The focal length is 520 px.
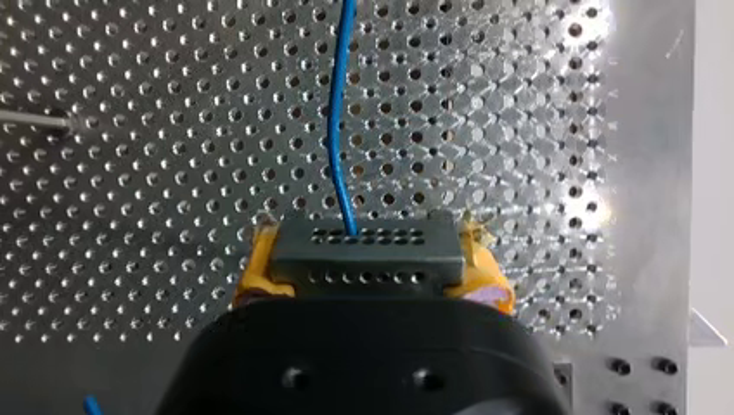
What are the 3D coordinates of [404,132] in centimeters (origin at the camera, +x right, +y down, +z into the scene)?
(2.6, -5.5, 34.8)

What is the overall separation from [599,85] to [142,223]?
12.76 inches

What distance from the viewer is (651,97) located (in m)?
0.333

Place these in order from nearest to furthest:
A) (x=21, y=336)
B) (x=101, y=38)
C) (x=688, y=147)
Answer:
(x=688, y=147) < (x=101, y=38) < (x=21, y=336)

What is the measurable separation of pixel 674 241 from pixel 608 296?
5.5cm

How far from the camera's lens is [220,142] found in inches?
14.12

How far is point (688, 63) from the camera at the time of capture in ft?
1.082

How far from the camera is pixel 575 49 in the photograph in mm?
336

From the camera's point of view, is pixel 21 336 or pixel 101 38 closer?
pixel 101 38

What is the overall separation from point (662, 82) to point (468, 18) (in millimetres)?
130

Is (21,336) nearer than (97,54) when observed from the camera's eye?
No

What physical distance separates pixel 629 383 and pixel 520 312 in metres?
0.086

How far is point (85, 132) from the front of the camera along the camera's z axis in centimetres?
36.5

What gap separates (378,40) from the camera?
13.64 inches

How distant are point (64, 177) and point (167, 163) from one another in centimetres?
7.4

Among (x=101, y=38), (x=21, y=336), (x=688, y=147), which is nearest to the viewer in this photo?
(x=688, y=147)

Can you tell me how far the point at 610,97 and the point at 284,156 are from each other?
0.714 ft

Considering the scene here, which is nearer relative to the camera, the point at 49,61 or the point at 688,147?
the point at 688,147

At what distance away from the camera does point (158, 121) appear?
361mm

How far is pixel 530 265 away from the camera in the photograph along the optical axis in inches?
13.67

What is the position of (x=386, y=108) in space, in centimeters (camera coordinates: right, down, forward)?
(1.5, -7.2, 35.3)

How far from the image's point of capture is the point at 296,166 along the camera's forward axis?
356 millimetres

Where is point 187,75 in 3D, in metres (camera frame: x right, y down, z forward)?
(-0.122, -0.095, 0.358)
